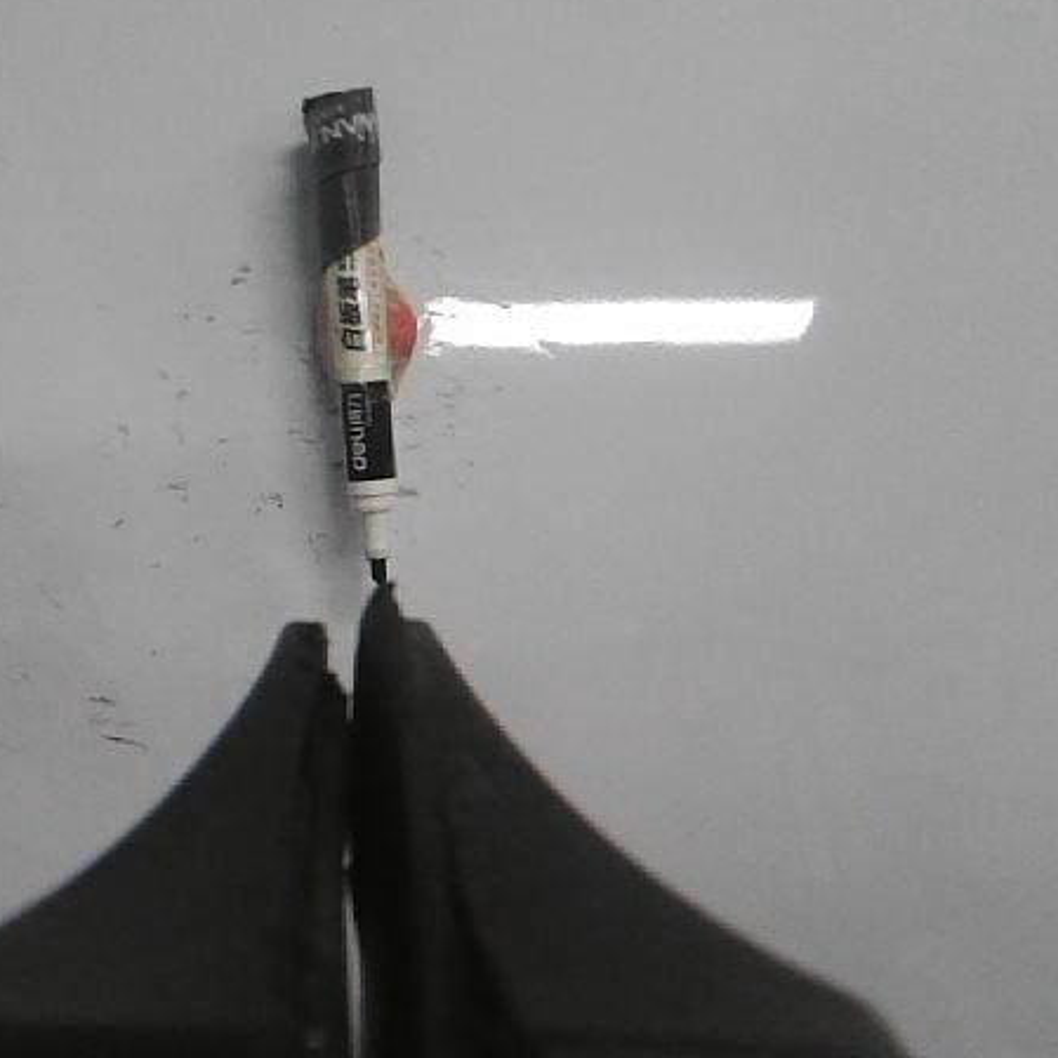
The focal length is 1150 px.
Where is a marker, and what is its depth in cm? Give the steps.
Location: (338, 116)
Opposite edges: (324, 339), (387, 334)
Apparent size = √((387 − 324)² + (339 − 334)²) = 63 px
Real size ≈ 1.8 cm
Distance = focal length × real size / apparent size = 1150 × 1.8 / 63 = 32.9 cm
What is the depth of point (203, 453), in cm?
34.4
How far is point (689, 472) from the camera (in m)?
0.349
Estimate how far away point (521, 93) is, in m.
0.340
